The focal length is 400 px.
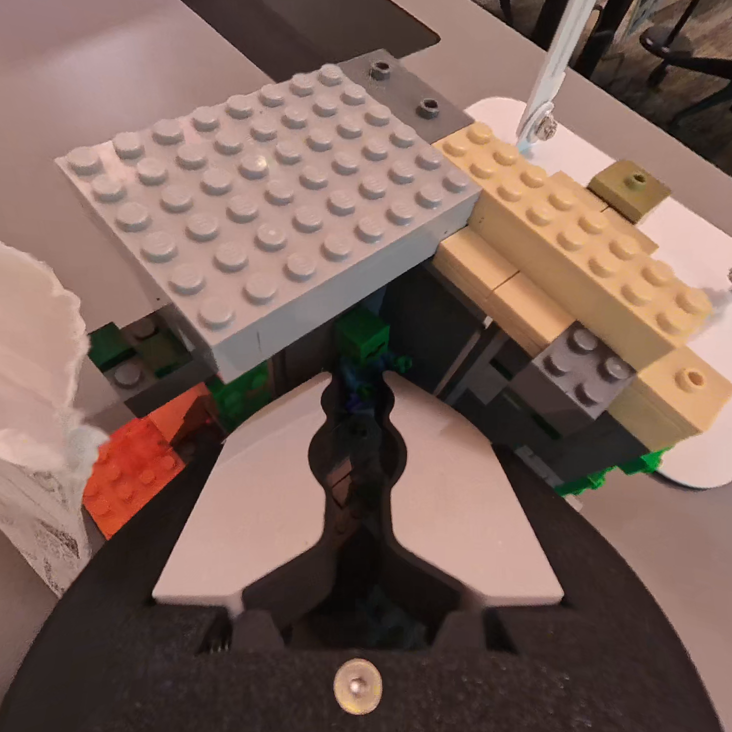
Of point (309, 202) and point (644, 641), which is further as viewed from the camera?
point (309, 202)

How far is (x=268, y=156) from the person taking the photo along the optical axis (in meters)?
0.084

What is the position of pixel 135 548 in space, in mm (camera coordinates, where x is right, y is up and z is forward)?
(-40, -32, 67)

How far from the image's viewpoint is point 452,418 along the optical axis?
10.4 cm

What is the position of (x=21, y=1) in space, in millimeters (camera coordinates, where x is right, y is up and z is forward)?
(-207, 216, 262)

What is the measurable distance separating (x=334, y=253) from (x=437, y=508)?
0.169 ft

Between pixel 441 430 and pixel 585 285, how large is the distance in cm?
4.4

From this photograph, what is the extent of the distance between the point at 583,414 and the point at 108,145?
103 mm

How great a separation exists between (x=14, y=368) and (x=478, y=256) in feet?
0.313

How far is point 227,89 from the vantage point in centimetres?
25.1

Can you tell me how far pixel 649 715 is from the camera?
0.154ft

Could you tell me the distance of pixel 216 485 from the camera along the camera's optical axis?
8.1 centimetres

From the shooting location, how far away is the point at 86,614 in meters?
0.057

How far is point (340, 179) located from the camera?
0.084m

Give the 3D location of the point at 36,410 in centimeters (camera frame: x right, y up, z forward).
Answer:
(-5.9, -0.8, 7.1)

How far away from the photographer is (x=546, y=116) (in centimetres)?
23.3

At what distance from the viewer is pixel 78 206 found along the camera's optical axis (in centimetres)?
19.4

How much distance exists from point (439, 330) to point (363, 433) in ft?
0.183

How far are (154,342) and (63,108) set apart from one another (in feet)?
0.720
